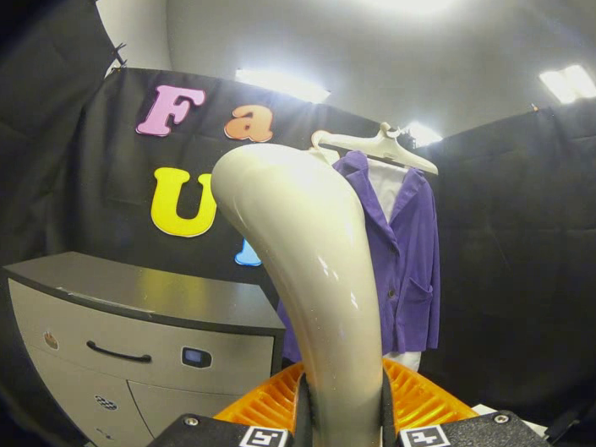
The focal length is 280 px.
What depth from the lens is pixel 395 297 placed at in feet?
2.043

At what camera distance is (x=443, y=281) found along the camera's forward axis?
1078 mm

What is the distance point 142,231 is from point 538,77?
11.471 feet

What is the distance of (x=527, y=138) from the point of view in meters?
0.810

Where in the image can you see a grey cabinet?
(134, 330)

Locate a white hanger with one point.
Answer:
(380,146)

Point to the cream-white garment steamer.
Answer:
(313, 264)

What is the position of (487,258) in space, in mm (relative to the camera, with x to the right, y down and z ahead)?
(734, 152, 892)

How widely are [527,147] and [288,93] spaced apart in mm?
1203

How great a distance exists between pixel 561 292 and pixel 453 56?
2627 millimetres

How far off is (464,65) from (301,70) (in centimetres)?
177.8

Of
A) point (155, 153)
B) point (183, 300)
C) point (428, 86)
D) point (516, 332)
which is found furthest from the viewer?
point (428, 86)

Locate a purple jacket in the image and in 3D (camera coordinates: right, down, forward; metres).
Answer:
(408, 255), at (0.280, 0.093, 0.659)

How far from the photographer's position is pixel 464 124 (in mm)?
3056

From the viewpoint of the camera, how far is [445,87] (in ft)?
8.087

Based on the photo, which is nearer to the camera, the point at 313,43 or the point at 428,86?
the point at 313,43

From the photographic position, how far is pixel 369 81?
2.748 meters

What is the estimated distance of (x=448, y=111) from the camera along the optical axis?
2922mm

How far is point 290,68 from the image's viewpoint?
2715 mm

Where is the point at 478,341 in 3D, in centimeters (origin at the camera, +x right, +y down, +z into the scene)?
(68.3, 52.8, 81.4)

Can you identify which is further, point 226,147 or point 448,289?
point 226,147
